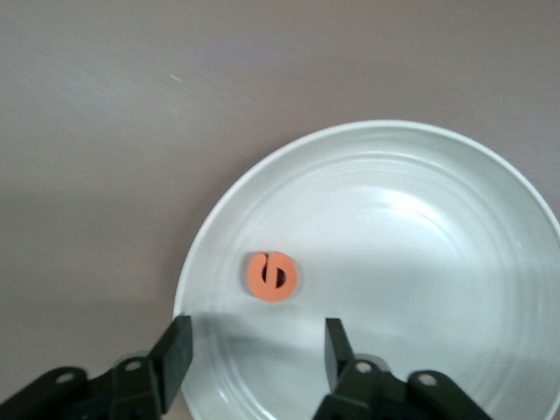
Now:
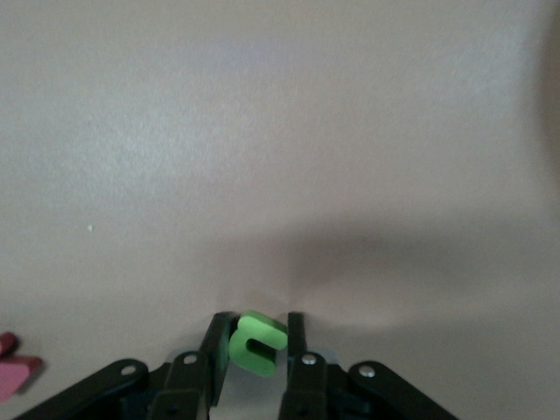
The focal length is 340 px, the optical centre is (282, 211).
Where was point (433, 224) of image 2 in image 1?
[43, 324]
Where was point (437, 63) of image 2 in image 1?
[93, 198]
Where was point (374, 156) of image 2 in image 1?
[13, 252]
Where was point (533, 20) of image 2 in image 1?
[181, 197]
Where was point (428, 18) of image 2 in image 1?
[99, 160]
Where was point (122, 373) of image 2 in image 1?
on the gripper
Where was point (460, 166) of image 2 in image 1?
[82, 288]
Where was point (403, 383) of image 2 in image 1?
on the gripper
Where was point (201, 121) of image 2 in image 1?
out of view
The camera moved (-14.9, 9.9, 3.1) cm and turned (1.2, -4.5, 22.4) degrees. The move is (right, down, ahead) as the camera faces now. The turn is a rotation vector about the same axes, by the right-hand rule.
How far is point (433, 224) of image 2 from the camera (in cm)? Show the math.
Match in image 1: (43, 324)
Lens distortion: small
With the camera's turn undone = (43, 324) rotated by (-1.2, 4.5, -22.4) degrees = (137, 402)
Parallax in x = 137 - 433 = -296 px
Pixels from centre = 137 - 282 = -145 px
Depth = (focal length * move right - pixels from centre * move ahead) / parallax = (340 * (-14.9) - (-145) * 3.1) / (-296) = (-5066 - (-449.5)) / (-296) = -4616.5 / (-296) = 15.6 cm
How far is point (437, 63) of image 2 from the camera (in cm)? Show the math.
Match in image 1: (93, 198)
Lens distortion: small
With the camera's turn undone = (93, 198) rotated by (-1.2, 4.5, -22.4) degrees = (136, 271)
Parallax in x = 136 - 437 = -301 px
Pixels from centre = 136 - 282 = -146 px
Depth = (focal length * move right - pixels from centre * move ahead) / parallax = (340 * (-14.9) - (-146) * 3.1) / (-301) = (-5066 - (-452.6)) / (-301) = -4613.4 / (-301) = 15.3 cm
